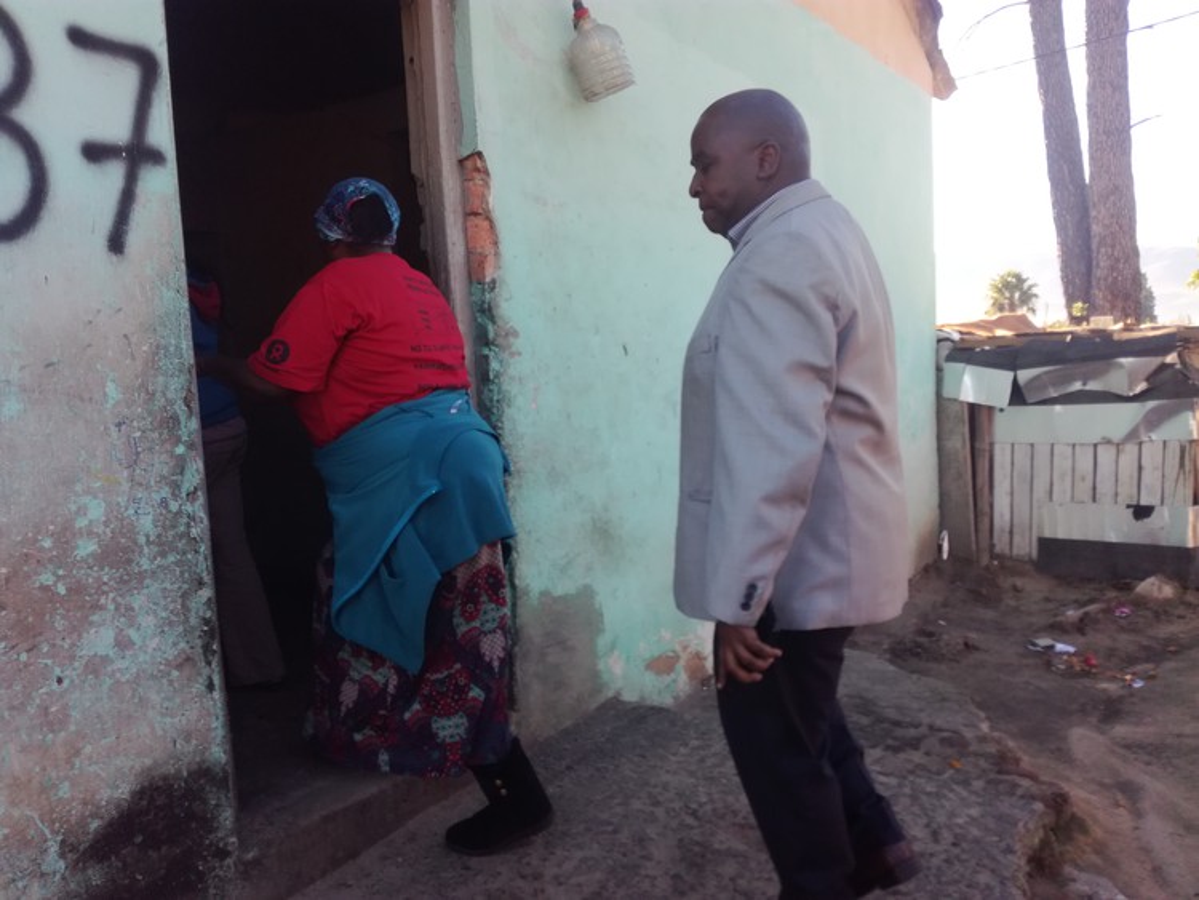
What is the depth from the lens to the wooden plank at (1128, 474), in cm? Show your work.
Edge pixels: (1128, 443), (1127, 504)
Physical size across the line of sight ≈ 40.9 cm
Apparent size = √((1128 - 1127)² + (504 - 443)²) = 61 px
Focal length ≈ 980 px
Depth = focal length × physical size / apparent size = 980 × 40.9 / 61 = 657.1 cm
